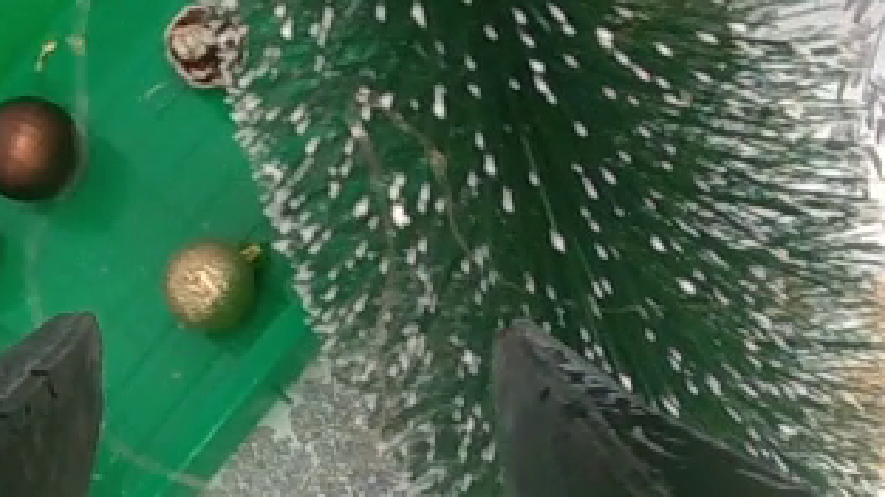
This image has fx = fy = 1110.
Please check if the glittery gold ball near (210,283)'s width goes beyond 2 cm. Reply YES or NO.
YES

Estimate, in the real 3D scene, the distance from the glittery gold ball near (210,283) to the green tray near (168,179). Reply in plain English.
I get 7.9 cm.

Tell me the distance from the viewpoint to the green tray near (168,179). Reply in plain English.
Somewhere near 50.1 cm.

